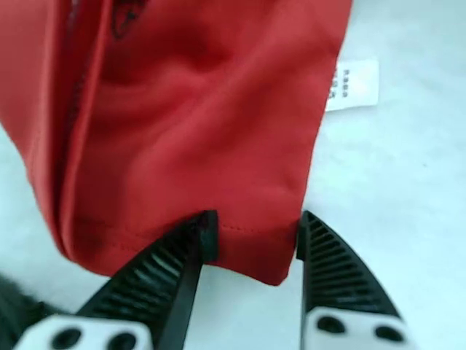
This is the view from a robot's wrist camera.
Width of the white care label please. [mm] Number only. -> 14
